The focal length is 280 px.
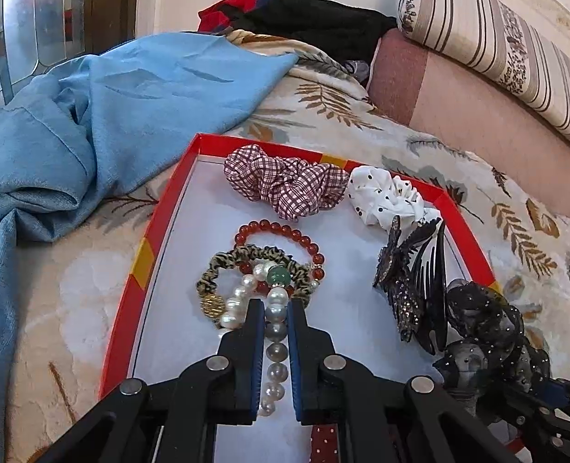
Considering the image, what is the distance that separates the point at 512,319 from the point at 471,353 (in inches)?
1.29

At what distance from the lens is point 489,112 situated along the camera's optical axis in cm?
45.7

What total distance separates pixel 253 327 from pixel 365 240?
0.473 ft

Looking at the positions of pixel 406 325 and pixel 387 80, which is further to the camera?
pixel 387 80

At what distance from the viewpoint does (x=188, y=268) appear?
0.166 meters

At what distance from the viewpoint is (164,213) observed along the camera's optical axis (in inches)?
6.79

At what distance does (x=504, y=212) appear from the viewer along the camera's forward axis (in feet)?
1.148

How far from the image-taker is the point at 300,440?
11.4cm

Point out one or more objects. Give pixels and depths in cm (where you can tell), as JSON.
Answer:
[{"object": "black tulle hair flower", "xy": [486, 313], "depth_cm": 12.4}, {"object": "blue cloth", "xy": [48, 147], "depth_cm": 15.3}, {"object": "red bead bracelet", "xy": [279, 229]}, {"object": "leopard-print hair tie", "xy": [233, 257]}, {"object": "white dotted scrunchie", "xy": [384, 197], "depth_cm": 21.5}, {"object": "red-rimmed tray", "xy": [168, 211], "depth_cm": 18.0}]

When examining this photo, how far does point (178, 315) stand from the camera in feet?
0.472

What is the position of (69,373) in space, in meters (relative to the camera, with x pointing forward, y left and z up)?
(0.105, 0.116, -0.077)

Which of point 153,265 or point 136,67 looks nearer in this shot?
point 153,265

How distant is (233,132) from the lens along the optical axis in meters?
0.304

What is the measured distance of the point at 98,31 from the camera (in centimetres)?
60.9

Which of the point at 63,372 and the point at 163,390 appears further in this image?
the point at 63,372

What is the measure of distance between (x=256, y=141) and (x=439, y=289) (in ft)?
0.612

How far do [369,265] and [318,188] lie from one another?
68mm

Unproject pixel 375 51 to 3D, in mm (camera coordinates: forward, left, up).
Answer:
(537, -213, 416)
